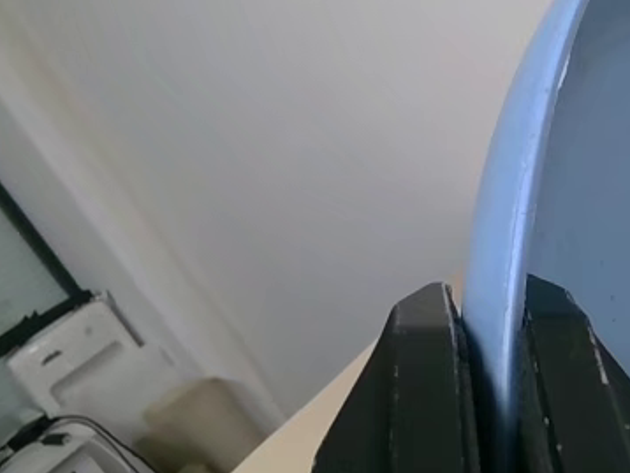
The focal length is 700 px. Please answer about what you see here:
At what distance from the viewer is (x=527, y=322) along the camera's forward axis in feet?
0.23

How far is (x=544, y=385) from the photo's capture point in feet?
0.21

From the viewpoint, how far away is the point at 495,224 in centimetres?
7.9

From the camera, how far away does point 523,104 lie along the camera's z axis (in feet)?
0.28

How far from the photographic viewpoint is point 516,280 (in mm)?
73

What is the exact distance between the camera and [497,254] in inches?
3.00

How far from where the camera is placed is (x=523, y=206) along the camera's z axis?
75 mm

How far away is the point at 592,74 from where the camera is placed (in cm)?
12.2

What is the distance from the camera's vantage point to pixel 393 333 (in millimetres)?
75
